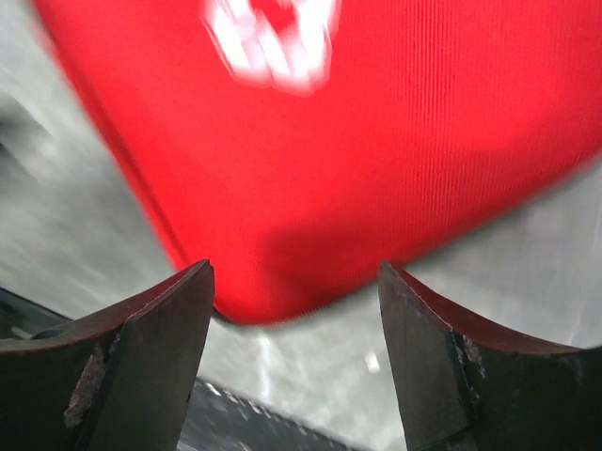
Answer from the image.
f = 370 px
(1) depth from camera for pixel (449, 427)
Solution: approximately 2.9 inches
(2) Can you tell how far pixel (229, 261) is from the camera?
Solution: approximately 7.3 inches
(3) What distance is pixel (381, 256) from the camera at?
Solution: approximately 6.7 inches
